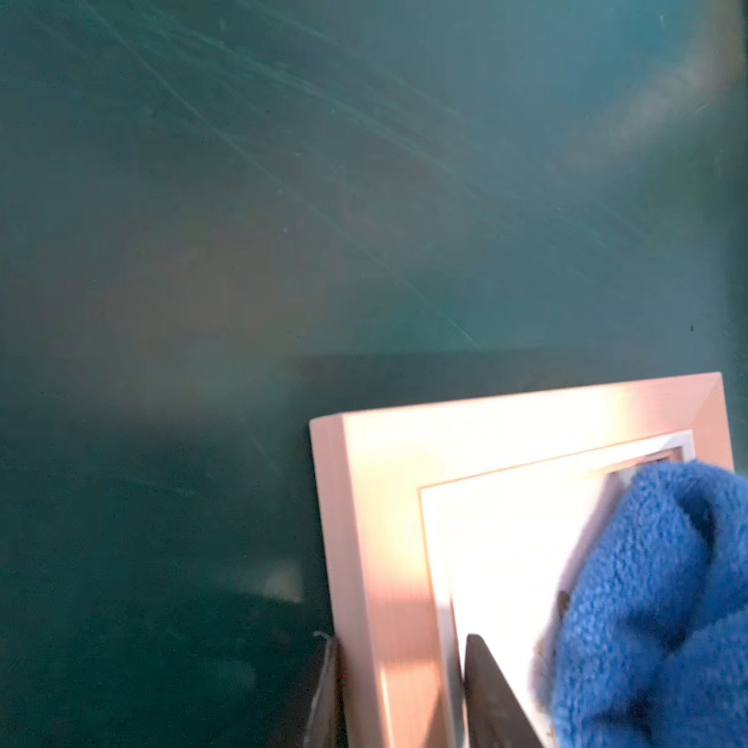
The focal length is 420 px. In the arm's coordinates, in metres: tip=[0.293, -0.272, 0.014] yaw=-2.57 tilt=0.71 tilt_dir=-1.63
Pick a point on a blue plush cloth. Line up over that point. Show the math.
Blue plush cloth: pixel (715, 602)
Spot straight below the gripper: (401, 624)
Error right in the image: about 0.079 m
Error up in the image: about -0.001 m
Image right, in the arm's axes = (cos(yaw), sin(yaw)) = (cos(-2.57), sin(-2.57)) = (-0.841, -0.541)
Image up, in the arm's axes = (-sin(yaw), cos(yaw)) = (0.541, -0.841)
Move = error right * image right + error up * image up = 0.079 * (-0.841, -0.541) + (-0.001) * (0.541, -0.841) = (-0.067, -0.042) m
New position = tip + move = (0.293, -0.272) + (-0.067, -0.042) = (0.226, -0.314) m
Length of the move = sqrt((-0.067)^2 + (-0.042)^2) = 0.079 m
Already lined up (within 0.02 m)? 0.079 >= 0.02, so no
